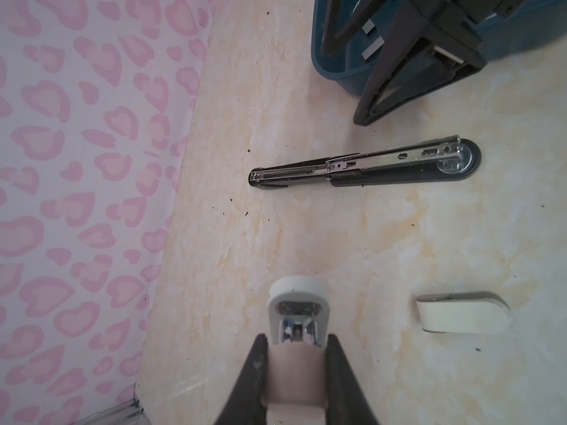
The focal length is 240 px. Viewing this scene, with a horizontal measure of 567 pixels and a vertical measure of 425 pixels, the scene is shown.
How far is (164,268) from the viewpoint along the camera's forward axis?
0.581m

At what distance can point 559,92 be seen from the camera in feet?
0.600

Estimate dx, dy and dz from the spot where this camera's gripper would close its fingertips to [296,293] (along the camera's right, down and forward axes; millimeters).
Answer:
(1, -21, -1)

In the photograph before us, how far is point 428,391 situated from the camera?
0.216m

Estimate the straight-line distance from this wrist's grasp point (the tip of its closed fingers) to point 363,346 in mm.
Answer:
206

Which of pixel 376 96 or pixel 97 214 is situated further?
pixel 97 214

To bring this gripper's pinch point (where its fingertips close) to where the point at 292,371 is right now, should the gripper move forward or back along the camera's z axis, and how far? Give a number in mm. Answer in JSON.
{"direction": "back", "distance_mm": 20}

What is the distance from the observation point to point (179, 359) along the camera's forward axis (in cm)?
49.0

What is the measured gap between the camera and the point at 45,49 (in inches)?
16.90

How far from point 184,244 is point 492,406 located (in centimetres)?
52.6

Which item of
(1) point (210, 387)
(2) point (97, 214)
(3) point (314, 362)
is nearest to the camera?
(3) point (314, 362)

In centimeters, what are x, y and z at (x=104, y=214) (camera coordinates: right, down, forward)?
(-38.0, 0.4, 52.7)

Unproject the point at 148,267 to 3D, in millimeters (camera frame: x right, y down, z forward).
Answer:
(-332, 128, 608)

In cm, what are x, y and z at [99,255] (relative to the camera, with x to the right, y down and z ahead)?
(-39.5, 8.7, 53.4)

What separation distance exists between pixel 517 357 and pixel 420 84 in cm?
21.4

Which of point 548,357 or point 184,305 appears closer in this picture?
point 548,357

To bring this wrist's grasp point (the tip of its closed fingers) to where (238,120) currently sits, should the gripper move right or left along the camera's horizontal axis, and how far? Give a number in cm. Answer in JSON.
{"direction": "left", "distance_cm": 8.9}

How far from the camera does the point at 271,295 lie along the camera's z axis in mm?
97

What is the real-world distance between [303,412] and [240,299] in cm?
34.2

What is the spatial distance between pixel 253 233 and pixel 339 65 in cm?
26.0

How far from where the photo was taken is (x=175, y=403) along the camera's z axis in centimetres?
48.2

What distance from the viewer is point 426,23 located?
4.23 inches

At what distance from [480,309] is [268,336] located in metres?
0.261

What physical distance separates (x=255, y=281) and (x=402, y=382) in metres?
0.227

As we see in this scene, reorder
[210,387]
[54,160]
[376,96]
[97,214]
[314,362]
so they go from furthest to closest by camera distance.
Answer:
[97,214] → [54,160] → [210,387] → [376,96] → [314,362]

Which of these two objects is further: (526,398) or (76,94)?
(76,94)

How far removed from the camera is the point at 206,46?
61.5 cm
